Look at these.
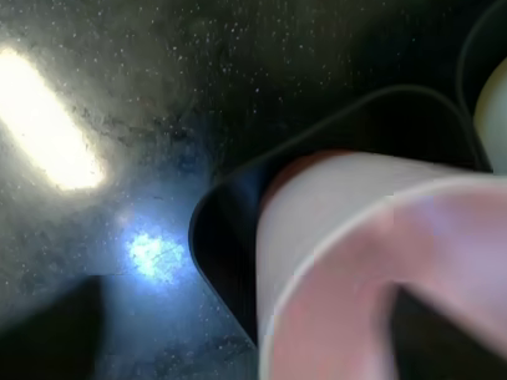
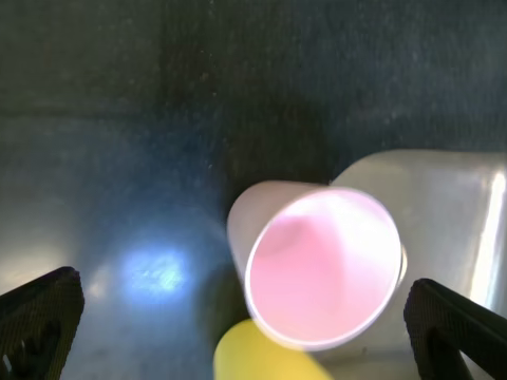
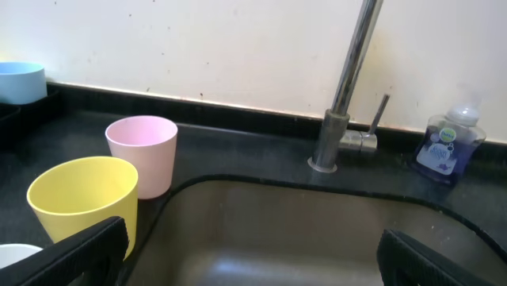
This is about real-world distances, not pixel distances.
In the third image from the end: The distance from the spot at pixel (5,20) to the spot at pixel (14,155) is 4.7 centimeters.
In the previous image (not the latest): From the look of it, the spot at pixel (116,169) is 19.4 centimeters from the camera.
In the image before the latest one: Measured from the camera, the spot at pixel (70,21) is 17.3 centimeters away.
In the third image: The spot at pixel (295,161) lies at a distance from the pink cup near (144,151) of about 21.7 centimeters.
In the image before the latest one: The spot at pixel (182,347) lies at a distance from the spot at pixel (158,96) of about 16.5 centimeters.
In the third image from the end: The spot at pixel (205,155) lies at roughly 15.4 centimeters from the camera.
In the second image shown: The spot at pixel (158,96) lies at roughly 19.5 centimeters from the camera.
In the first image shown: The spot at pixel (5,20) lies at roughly 13.0 centimeters from the camera.
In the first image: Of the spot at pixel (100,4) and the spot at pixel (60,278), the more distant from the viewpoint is the spot at pixel (60,278).
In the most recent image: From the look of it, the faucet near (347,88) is 33.3 centimeters from the camera.
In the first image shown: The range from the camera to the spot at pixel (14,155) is 14.2 centimeters.
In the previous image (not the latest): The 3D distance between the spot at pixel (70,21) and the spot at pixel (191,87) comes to 7.2 centimeters.
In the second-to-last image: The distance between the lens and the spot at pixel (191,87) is 20.1 centimeters.
